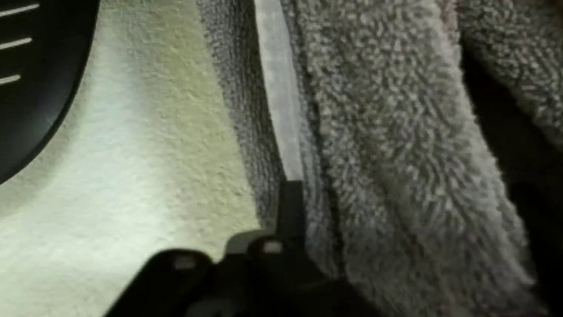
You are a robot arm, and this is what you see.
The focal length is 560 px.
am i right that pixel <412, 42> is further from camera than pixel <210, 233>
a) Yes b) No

b

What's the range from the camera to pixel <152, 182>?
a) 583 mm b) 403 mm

b

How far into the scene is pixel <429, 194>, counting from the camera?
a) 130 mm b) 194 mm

a

